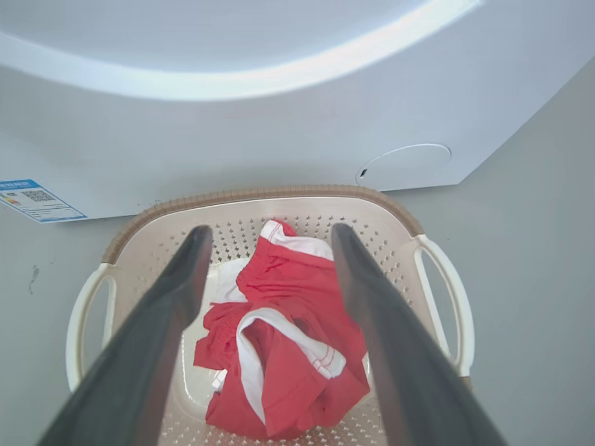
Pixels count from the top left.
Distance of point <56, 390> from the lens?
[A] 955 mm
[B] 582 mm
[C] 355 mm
C
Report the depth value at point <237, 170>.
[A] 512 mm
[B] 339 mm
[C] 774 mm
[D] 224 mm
B
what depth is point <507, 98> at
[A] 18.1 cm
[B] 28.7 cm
B
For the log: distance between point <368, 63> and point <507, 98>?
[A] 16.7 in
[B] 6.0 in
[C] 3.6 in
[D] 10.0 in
B
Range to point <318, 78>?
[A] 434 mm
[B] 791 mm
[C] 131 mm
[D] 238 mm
D
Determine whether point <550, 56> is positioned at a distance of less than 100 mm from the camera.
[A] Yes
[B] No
B
